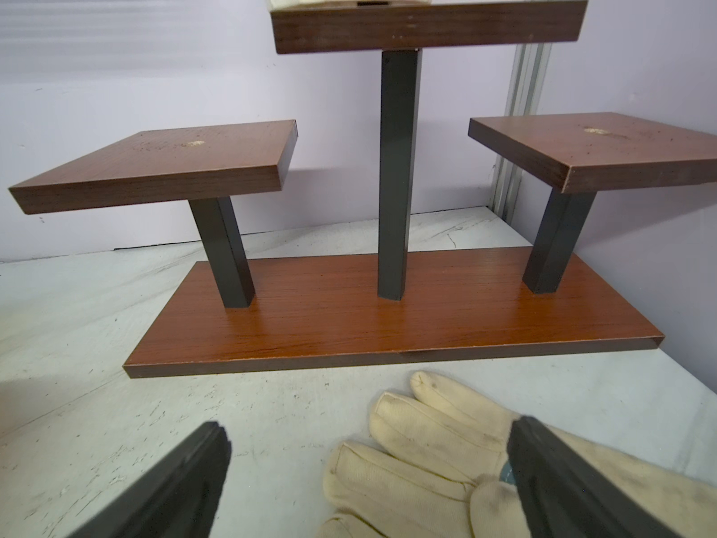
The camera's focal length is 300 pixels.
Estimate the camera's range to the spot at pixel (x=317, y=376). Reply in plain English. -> Along the camera's viewing axis, the spot at pixel (x=317, y=376) is 10.5 inches out.
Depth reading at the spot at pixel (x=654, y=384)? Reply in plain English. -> The spot at pixel (x=654, y=384) is at a depth of 9.7 inches.
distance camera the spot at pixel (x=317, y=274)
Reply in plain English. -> The camera sees the spot at pixel (x=317, y=274) at a depth of 14.1 inches.
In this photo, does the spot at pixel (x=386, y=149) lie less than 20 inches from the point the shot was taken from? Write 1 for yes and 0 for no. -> 1
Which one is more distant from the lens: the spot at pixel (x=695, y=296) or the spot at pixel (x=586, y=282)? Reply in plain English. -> In this photo, of the spot at pixel (x=695, y=296) and the spot at pixel (x=586, y=282), the more distant one is the spot at pixel (x=586, y=282).
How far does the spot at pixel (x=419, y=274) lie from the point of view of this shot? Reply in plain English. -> From the viewpoint of this photo, the spot at pixel (x=419, y=274) is 13.8 inches away.
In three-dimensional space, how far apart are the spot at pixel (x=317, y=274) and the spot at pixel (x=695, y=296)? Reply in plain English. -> Straight-line distance, the spot at pixel (x=317, y=274) to the spot at pixel (x=695, y=296): 14.1 inches.
